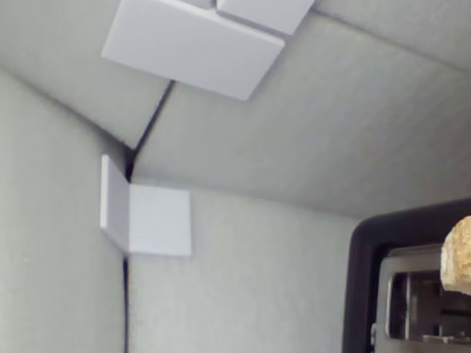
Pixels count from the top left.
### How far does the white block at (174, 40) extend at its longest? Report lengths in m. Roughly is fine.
0.12

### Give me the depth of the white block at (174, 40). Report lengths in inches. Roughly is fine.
18

